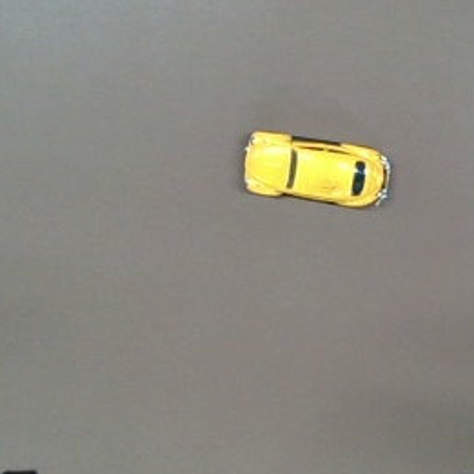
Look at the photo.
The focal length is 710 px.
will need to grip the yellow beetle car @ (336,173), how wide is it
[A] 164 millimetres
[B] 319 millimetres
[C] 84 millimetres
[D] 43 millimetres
[D]
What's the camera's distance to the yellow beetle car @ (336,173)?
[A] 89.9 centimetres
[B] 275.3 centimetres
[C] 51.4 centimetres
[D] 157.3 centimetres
[C]
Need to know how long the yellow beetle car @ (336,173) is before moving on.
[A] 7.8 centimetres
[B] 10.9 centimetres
[B]
